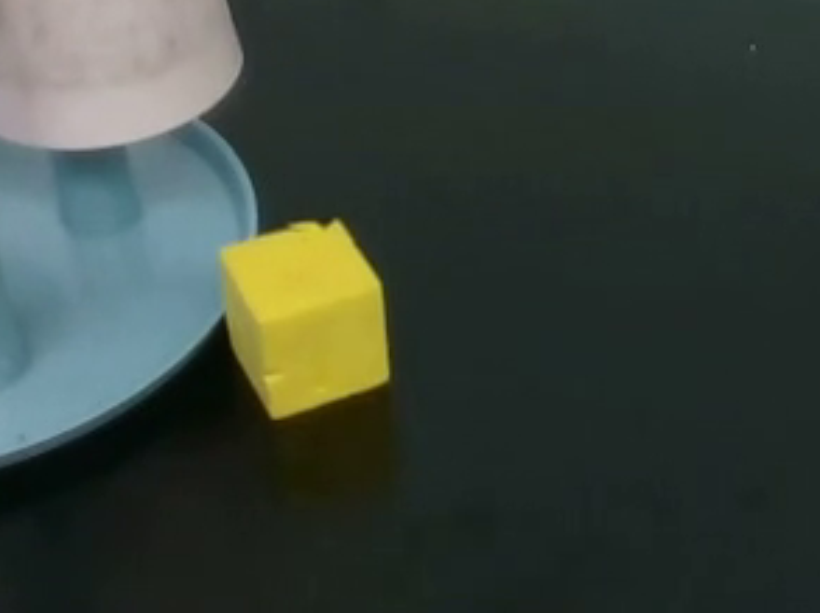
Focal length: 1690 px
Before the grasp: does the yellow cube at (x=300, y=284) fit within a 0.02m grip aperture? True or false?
False
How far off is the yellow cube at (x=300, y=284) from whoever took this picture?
About 0.387m
